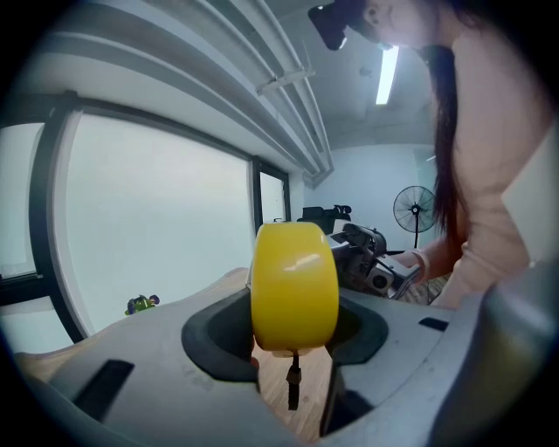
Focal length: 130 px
Measured from the camera, the yellow tape measure located at (294, 289) is 6.3 centimetres away.
Measured in 3D, the distance from the yellow tape measure located at (294, 289) to the surface at (314, 130) is 163.1 centimetres.
Looking at the surface at (382, 143) and the surface at (384, 287), what sits nearer the lens is the surface at (384, 287).
The range from the camera to the surface at (227, 151) is 111.8 centimetres.
In the comparison between the surface at (314, 130) and the surface at (340, 183), the closer to the camera is the surface at (314, 130).
